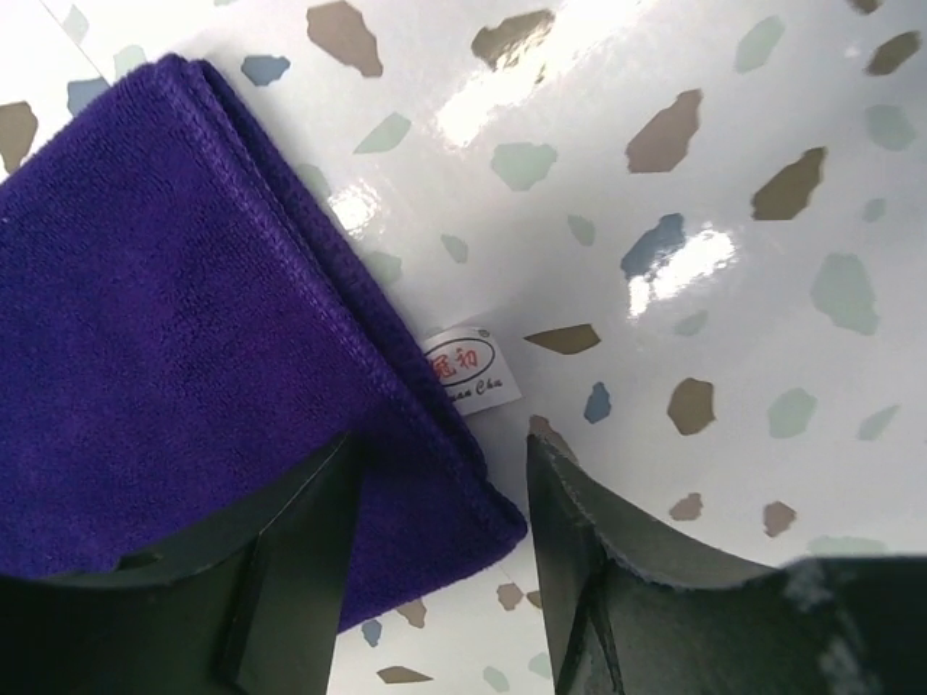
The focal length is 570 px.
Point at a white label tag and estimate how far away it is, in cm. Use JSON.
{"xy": [465, 355], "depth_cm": 15.1}
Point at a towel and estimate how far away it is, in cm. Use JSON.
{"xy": [197, 332], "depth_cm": 14.4}
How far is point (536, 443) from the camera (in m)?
0.14
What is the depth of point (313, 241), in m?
0.14
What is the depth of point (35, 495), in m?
0.17
